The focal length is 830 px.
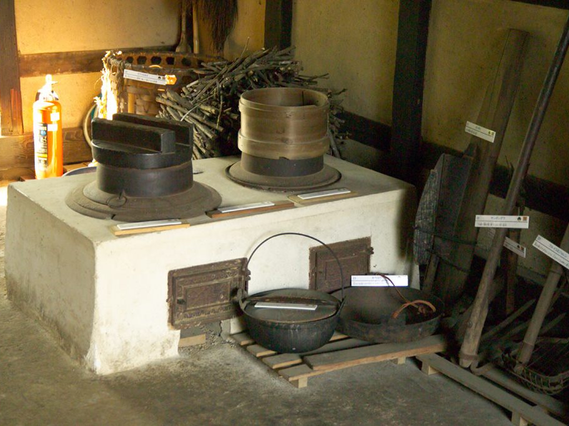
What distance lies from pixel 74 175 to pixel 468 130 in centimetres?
225

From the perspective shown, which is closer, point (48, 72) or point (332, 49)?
point (332, 49)

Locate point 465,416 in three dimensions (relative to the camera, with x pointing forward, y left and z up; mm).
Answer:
(3798, -823, -925)

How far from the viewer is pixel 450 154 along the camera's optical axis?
189 inches

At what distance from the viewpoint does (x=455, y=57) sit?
15.8ft

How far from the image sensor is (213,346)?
172 inches

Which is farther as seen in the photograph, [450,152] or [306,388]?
[450,152]

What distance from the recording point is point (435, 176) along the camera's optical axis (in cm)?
447

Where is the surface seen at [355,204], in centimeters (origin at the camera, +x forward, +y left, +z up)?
(455, -39, 5)

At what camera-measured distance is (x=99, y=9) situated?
23.2 ft

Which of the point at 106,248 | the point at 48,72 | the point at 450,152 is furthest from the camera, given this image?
the point at 48,72

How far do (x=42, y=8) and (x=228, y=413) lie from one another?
4.40 m

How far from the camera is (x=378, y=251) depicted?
4.74 meters

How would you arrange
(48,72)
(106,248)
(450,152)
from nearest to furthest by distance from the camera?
(106,248) < (450,152) < (48,72)

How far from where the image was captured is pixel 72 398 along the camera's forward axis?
3.81 meters

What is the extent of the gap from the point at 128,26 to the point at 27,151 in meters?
1.40

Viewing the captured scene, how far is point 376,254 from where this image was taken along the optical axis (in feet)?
15.6

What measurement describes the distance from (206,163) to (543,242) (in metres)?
2.17

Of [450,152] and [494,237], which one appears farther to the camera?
[450,152]

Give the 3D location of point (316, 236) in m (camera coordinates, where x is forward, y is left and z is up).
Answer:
(4.47, -0.17, -0.13)

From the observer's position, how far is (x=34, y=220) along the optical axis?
172 inches

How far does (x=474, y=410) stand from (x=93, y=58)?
4.74 m

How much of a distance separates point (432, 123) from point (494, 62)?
62 cm
